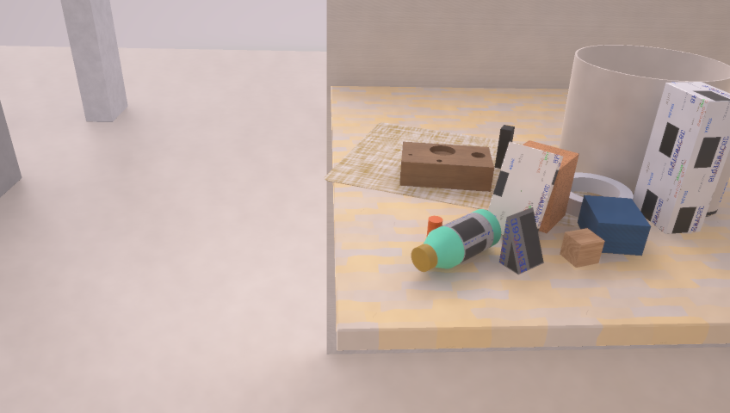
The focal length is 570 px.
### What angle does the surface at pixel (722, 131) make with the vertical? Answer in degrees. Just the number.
0

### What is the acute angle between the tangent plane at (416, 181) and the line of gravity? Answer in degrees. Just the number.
0

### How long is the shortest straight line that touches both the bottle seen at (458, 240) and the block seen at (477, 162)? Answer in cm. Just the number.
13.6

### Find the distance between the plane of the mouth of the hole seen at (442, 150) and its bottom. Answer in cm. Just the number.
1.0

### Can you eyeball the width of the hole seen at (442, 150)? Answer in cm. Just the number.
4.1

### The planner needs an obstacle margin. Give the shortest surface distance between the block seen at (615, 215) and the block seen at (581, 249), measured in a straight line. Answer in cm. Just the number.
0.7

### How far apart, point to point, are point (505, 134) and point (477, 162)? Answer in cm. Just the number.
9.0

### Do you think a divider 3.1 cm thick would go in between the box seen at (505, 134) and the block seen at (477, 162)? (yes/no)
No

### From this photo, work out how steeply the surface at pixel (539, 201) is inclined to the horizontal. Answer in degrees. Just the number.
68

